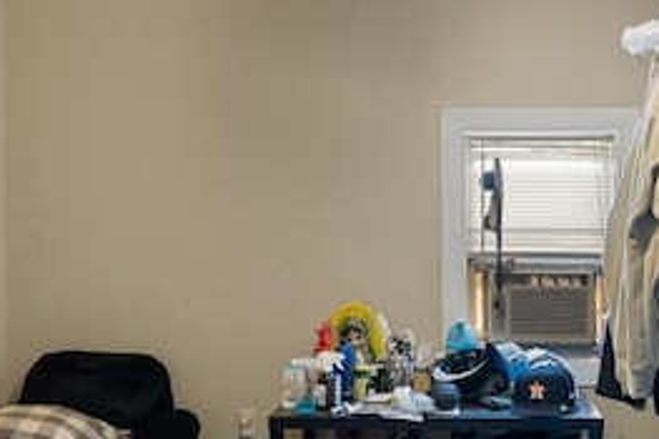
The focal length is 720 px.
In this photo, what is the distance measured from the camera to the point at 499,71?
9.72 ft

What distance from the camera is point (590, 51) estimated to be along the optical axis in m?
2.90

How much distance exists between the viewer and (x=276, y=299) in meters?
3.12

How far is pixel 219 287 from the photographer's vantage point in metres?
3.16

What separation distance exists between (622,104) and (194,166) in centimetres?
181

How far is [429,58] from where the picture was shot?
3.01 m

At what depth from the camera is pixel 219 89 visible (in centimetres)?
317

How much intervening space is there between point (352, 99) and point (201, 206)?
78 cm

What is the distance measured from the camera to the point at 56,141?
3.30 metres

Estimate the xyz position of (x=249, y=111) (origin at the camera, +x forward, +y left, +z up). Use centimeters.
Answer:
(314, 31, 44)

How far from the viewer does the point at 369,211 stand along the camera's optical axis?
3.05 meters

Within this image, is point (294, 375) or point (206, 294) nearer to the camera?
point (294, 375)

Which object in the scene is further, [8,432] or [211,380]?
[211,380]

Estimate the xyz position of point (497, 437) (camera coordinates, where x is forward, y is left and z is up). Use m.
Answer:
(2.58, -0.63, -0.81)

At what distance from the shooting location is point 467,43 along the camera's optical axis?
118 inches

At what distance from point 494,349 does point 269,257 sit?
1039 mm

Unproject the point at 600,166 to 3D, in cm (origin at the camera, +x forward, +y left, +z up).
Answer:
(293, -115, 22)

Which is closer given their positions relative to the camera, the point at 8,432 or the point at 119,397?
the point at 8,432

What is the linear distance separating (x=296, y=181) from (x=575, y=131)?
1.18m

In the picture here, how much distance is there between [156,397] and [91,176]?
3.18 feet

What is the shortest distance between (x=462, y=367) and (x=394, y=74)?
124 cm
